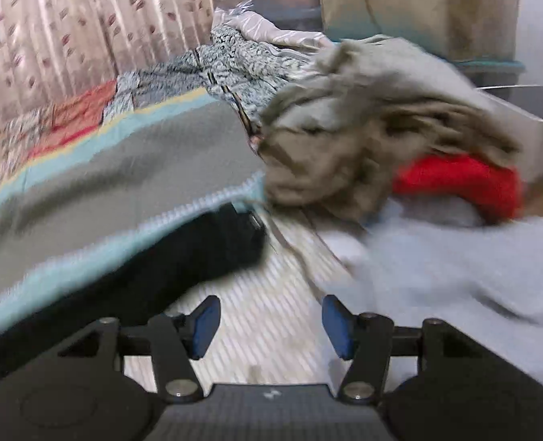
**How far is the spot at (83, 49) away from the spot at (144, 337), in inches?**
49.9 in

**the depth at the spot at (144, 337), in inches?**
3.1 in

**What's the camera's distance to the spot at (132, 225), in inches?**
15.6 in

